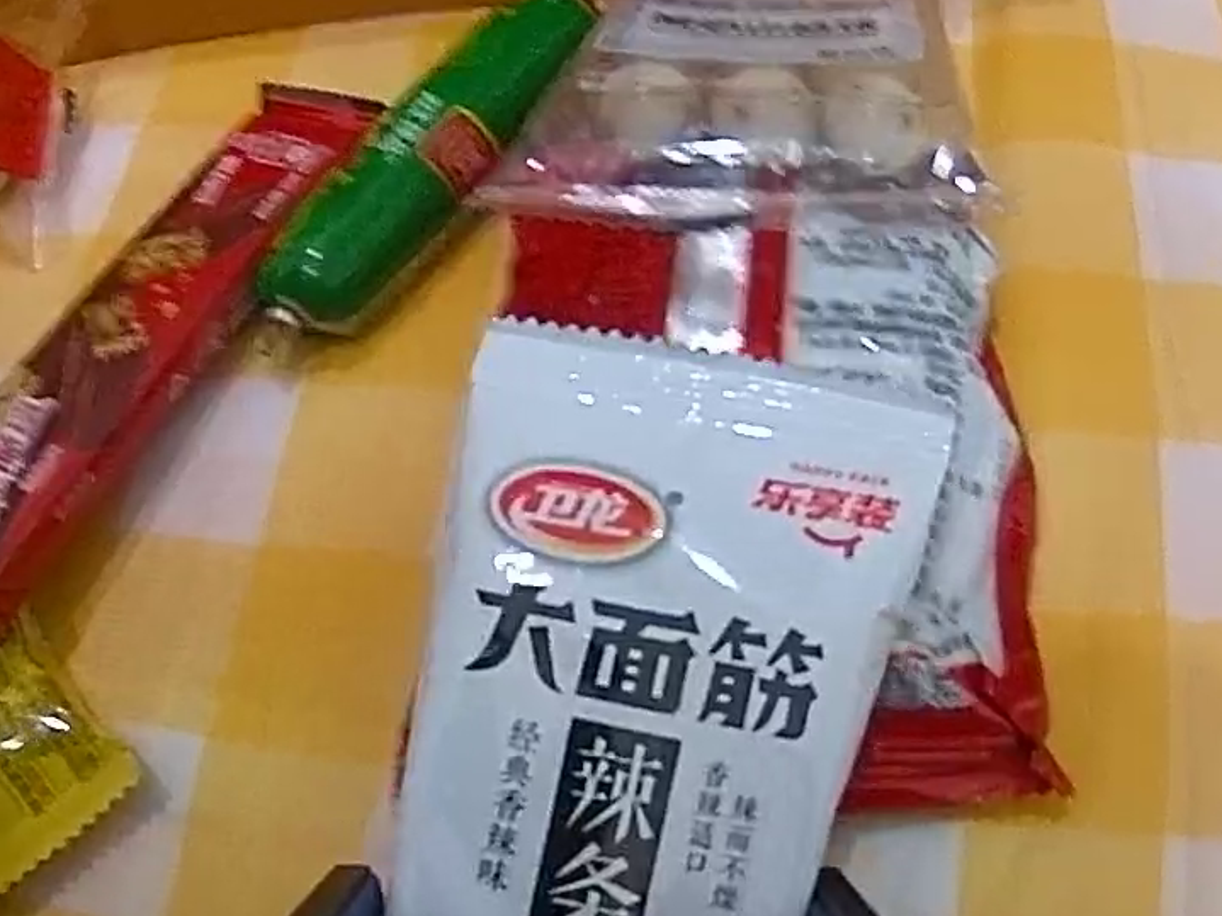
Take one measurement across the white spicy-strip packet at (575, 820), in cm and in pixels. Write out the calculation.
Real size ≈ 4.6 cm
Edge pixels: (403, 782), (814, 874)
Size in the image = √((814 - 403)² + (874 - 782)²) = 421 px
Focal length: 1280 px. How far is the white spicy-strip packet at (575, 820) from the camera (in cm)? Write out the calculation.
Depth = focal length × real size / size in the image = 1280 × 4.6 / 421 = 14.0 cm
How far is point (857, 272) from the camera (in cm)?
17.6
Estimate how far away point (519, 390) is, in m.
0.148
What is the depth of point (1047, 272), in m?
0.201
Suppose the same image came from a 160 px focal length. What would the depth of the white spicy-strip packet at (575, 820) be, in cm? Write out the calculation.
Depth = focal length × real size / size in the image = 160 × 4.6 / 421 = 1.7 cm
